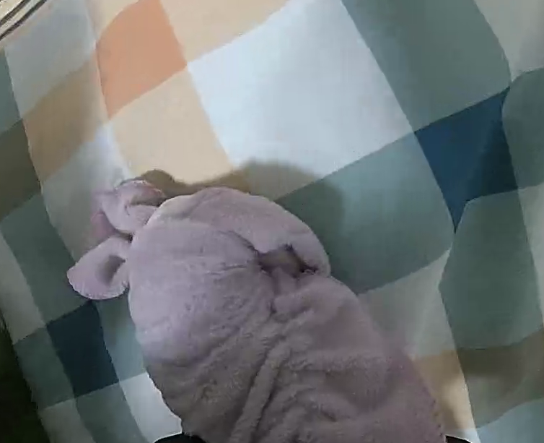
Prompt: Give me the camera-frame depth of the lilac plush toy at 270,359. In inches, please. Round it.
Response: 3 in

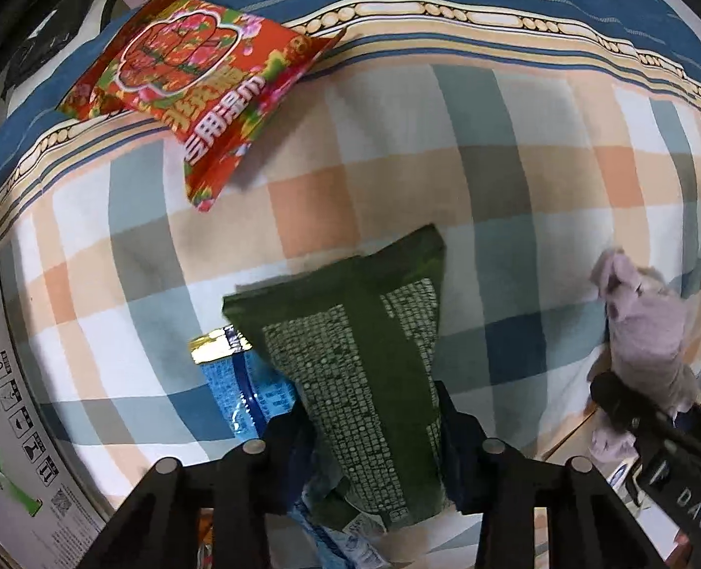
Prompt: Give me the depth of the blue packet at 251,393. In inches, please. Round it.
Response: 4 in

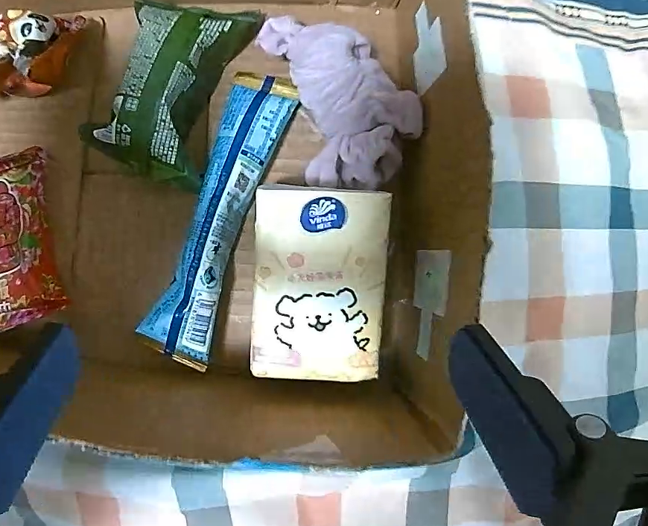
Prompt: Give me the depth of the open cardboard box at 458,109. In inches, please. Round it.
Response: 7 in

